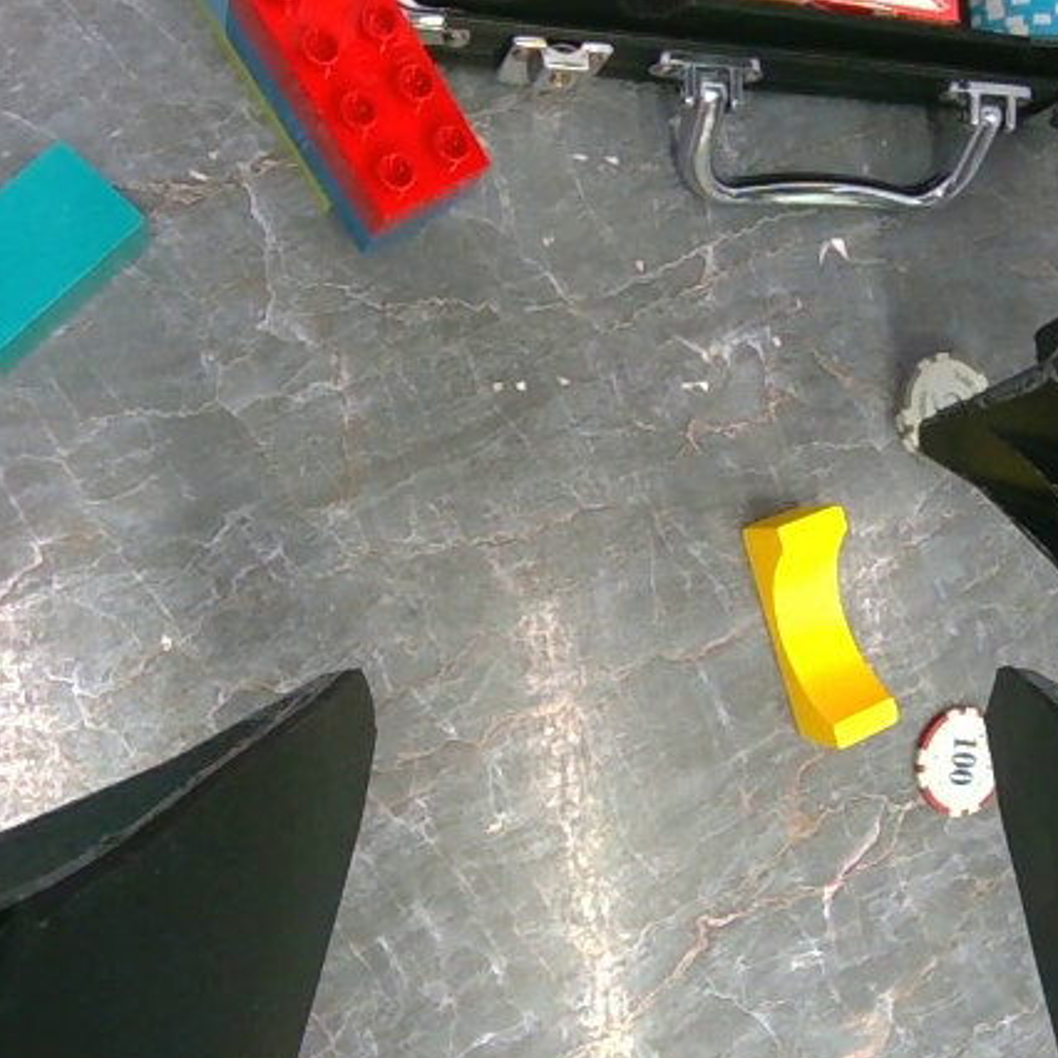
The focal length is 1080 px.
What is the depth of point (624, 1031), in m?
0.345
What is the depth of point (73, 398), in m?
0.275
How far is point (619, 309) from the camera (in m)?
0.337
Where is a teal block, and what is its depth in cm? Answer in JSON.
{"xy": [58, 232], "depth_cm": 25.1}
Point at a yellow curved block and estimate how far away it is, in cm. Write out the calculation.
Position in the image: (795, 542)
Edge pixels: (790, 513), (854, 743)
Size in pixels = √((854 - 790)² + (743 - 513)²) = 239 px
True size ≈ 7.8 cm
Distance from the camera = focal length × true size / size in pixels = 1080 × 7.8 / 239 = 35.2 cm
